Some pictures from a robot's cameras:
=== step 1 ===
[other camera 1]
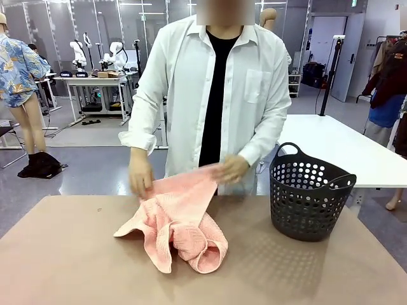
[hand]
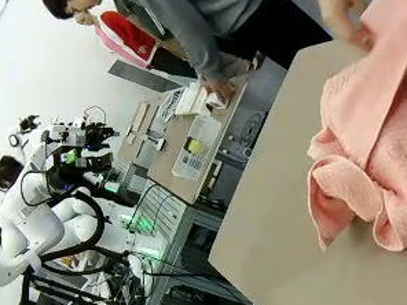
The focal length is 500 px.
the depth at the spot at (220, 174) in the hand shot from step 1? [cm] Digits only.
225
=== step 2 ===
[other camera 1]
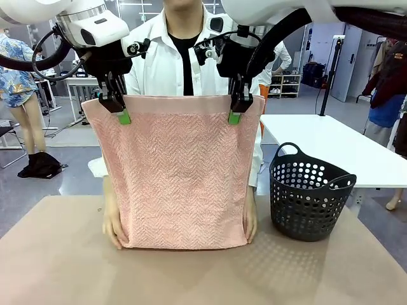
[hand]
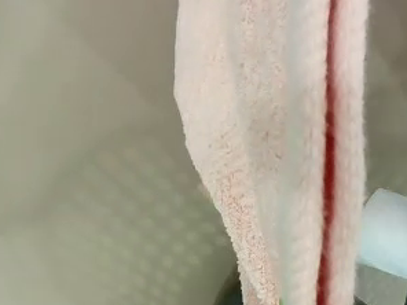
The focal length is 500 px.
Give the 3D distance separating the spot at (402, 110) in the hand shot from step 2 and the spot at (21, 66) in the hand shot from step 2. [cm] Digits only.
43
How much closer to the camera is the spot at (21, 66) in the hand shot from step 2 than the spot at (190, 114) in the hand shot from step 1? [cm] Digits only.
200
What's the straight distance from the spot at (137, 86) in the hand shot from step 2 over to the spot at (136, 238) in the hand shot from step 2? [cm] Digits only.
17
